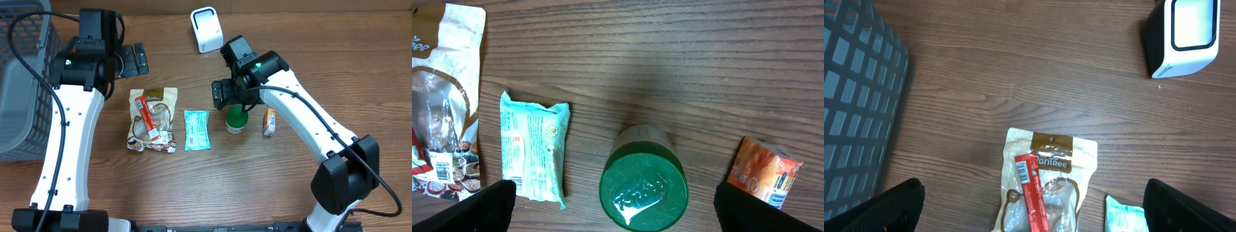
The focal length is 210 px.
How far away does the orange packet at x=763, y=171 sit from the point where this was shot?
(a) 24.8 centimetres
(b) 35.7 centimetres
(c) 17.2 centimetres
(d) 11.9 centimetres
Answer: c
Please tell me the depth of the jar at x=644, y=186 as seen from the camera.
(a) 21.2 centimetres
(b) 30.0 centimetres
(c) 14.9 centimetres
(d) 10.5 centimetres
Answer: c
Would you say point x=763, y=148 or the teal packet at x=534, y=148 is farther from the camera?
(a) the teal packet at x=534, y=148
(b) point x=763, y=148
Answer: a
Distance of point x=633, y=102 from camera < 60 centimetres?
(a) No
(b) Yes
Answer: b
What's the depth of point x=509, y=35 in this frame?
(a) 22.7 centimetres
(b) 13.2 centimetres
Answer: a
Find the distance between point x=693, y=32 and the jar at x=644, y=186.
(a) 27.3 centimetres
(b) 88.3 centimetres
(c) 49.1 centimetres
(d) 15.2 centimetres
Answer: d
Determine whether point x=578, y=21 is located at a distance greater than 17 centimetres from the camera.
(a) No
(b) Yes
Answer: b
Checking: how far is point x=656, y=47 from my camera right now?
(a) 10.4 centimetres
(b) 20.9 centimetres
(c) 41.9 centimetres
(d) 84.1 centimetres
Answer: b
